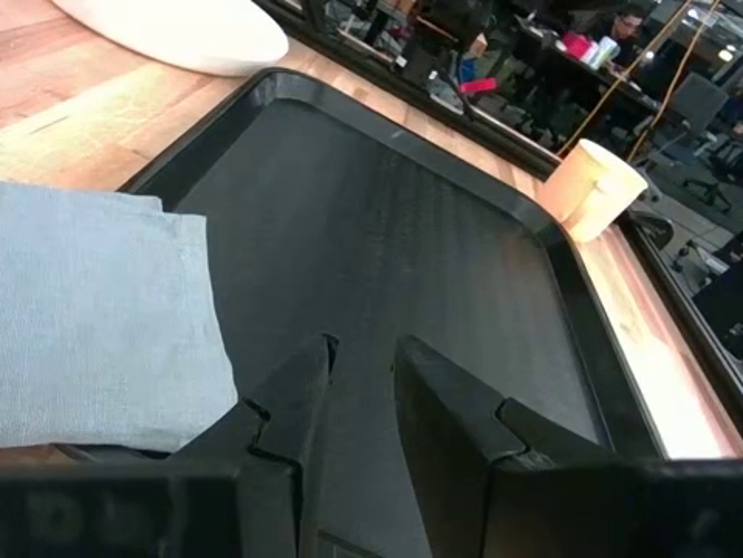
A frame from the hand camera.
### With the gripper at the image centre, which of its sides is less likely to bump the napkin at (x=2, y=310), left or right?
Right

### To push the napkin at (x=2, y=310) off the farther of the photo's left and right edges, which side of it do I poke, right or left?
Left

